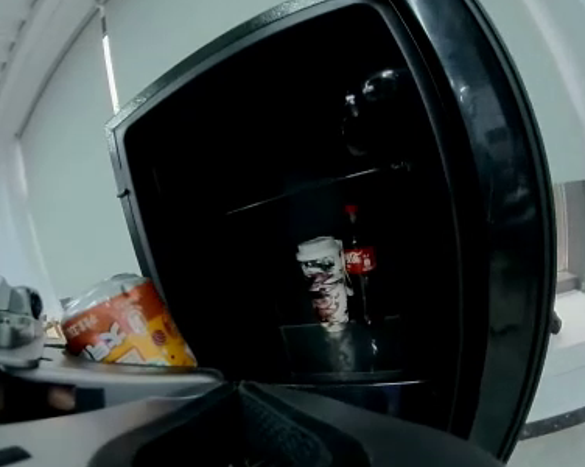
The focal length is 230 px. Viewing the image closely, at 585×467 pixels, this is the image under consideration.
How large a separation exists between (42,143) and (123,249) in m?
1.369

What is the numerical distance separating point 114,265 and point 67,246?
63.0 centimetres

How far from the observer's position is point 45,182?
4.101 ft

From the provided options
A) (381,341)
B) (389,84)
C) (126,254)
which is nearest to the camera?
(389,84)

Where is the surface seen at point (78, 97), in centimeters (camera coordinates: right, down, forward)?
(-126.8, -93.6, 103.4)

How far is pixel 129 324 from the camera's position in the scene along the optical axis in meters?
0.093

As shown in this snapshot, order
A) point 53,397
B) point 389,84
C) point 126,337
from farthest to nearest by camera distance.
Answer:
point 389,84 → point 126,337 → point 53,397

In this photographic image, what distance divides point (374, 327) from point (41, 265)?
2.671 metres

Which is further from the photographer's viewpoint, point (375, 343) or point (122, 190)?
point (375, 343)

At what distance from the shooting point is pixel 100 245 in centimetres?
110.6

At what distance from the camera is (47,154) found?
1.205 m

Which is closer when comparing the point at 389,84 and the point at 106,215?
the point at 389,84

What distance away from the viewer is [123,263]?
106.3 centimetres

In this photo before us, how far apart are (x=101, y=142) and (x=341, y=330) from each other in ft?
4.679

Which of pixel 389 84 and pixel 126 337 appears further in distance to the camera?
pixel 389 84

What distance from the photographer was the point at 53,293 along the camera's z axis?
4.766 ft

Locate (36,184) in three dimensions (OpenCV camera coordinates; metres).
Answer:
(-2.135, -0.540, 1.312)

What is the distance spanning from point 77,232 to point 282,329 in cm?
155.9

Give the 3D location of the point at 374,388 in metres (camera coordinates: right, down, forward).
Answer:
(0.128, 0.218, 0.297)

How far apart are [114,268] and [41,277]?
133.5 centimetres

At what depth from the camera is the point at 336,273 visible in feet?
1.464

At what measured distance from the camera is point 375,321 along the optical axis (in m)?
0.460

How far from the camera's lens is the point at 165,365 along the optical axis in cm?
9.8
